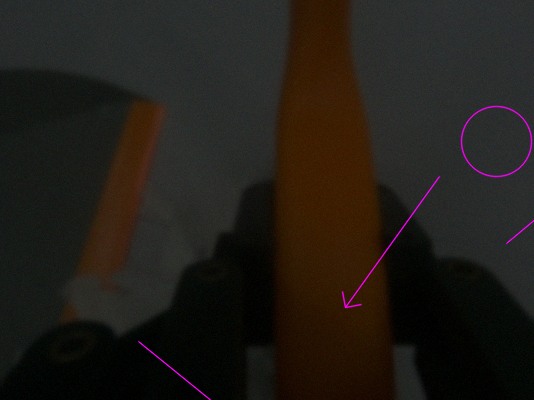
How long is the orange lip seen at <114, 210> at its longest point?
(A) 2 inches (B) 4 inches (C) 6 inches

B

